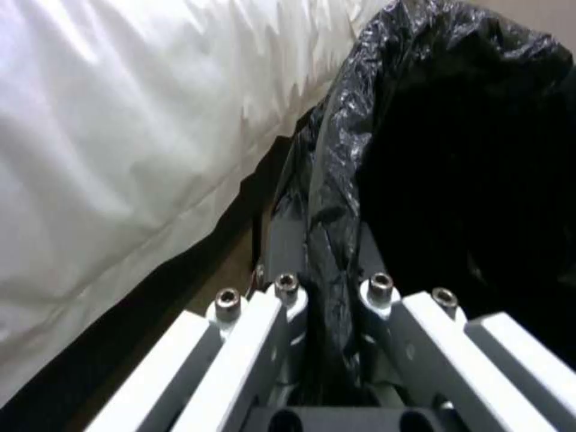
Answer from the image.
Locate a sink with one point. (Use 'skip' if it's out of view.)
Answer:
skip
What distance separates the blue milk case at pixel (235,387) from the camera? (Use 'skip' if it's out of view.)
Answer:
skip
